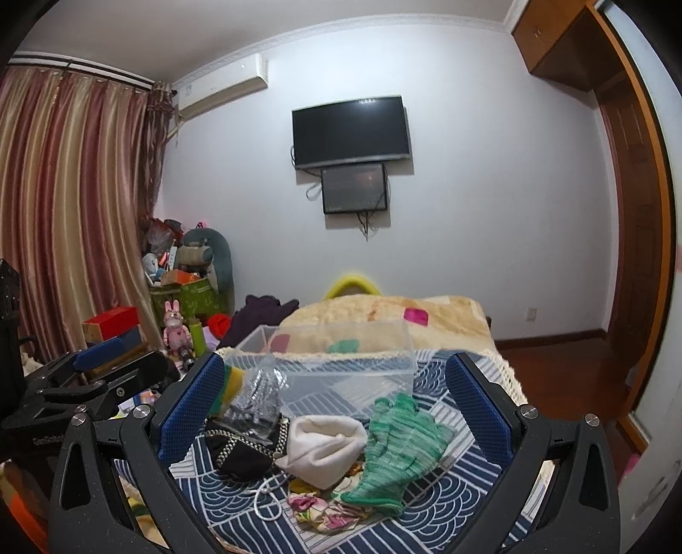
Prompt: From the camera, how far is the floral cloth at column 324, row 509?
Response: 0.155 m from the camera.

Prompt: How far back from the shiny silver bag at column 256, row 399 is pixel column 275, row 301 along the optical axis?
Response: That's about 0.906 m.

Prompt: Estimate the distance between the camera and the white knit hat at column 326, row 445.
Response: Approximately 0.190 m.

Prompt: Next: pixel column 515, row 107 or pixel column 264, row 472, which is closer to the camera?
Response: The closer one is pixel column 264, row 472.

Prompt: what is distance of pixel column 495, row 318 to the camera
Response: I'd estimate 1.548 m.

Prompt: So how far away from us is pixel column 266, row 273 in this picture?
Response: Estimated at 1.854 m.

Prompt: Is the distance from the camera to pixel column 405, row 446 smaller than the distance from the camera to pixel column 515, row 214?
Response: Yes

